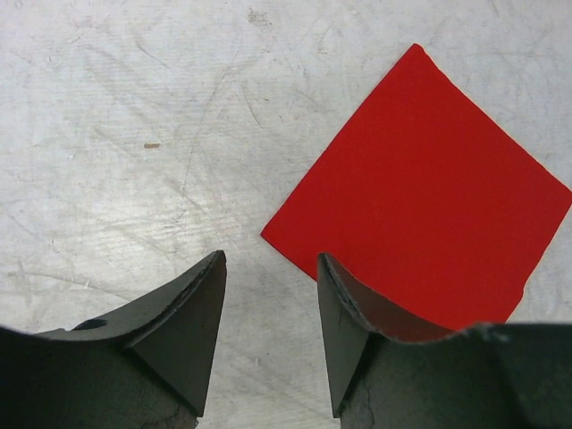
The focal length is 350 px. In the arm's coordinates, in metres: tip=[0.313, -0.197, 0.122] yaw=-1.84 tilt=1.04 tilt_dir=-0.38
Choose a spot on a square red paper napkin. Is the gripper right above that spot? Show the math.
Square red paper napkin: at (424, 198)
Spot straight below the gripper: (250, 263)
Error right in the picture ≈ 0.138 m
Error up in the picture ≈ 0.053 m
Picture right, in the arm's axes = (cos(yaw), sin(yaw)) = (cos(-1.84), sin(-1.84)) = (-0.266, -0.964)
Picture up, in the arm's axes = (-sin(yaw), cos(yaw)) = (0.964, -0.266)
Move = error right × picture right + error up × picture up = 0.138 × (-0.266, -0.964) + 0.053 × (0.964, -0.266) = (0.014, -0.147) m
Target = tip + move = (0.313, -0.197) + (0.014, -0.147) = (0.327, -0.344) m
Length of the move = √(0.014² + (-0.147)²) = 0.148 m
Lined up (within 0.02 m)? 0.148 ≥ 0.02, so no
